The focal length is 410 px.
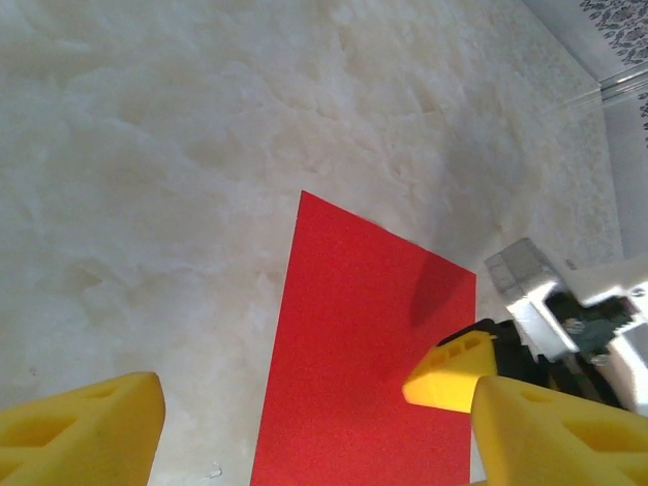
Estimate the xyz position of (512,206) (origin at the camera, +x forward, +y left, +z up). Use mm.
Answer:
(432, -198, 39)

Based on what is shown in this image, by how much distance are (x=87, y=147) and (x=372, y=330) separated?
0.644ft

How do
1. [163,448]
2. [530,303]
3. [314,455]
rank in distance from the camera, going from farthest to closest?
[314,455], [163,448], [530,303]

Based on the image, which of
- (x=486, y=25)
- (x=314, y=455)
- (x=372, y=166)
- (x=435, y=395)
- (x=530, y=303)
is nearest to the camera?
(x=530, y=303)

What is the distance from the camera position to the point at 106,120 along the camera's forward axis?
0.618 ft

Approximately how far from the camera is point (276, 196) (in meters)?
0.242

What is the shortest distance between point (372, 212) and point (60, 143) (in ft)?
0.633

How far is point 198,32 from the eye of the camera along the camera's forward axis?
22.8 centimetres

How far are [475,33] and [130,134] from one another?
15.91 inches

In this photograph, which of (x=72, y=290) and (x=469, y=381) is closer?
(x=72, y=290)

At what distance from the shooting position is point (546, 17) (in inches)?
24.22

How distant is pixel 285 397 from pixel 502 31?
49.9 centimetres

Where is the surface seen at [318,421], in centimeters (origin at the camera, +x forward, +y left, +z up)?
(23.4, 0.3, -10.3)

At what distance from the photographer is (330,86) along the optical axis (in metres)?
0.287

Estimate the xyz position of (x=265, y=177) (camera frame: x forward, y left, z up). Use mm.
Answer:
(240, 35, 39)

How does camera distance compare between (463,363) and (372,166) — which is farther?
(372,166)

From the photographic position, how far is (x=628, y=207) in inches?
28.18

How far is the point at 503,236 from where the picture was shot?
0.411 metres

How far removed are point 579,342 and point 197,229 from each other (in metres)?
0.178

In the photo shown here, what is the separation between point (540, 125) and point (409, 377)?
41.4 centimetres

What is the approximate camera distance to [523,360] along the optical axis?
0.746 feet

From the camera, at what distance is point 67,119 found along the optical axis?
17.8 cm

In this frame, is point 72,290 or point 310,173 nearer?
point 72,290
